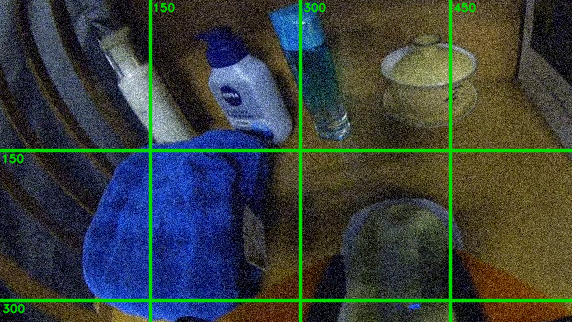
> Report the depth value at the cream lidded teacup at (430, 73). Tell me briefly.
22.2 cm from the camera.
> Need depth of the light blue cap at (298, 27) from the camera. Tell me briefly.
21.4 cm, roughly.
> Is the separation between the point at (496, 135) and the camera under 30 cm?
Yes.
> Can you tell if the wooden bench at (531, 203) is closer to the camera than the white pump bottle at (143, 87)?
Yes.
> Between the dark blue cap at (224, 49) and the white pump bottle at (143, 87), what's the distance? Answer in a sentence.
I'd say 10.9 cm.
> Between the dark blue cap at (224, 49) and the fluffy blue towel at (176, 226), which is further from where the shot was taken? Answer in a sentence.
The dark blue cap is farther.
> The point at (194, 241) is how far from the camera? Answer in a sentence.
It's 18.3 cm away.
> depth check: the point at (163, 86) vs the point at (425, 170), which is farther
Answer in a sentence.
That would be the point at (163, 86).
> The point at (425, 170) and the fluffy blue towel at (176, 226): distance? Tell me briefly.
Straight line: 20.2 cm.
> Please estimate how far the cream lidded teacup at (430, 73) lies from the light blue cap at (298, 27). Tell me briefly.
About 11.9 cm, straight-line.
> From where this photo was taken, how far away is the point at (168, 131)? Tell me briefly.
About 33.0 cm from the camera.
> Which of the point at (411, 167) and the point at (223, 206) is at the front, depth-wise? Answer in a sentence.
The point at (223, 206) is the nearer one.
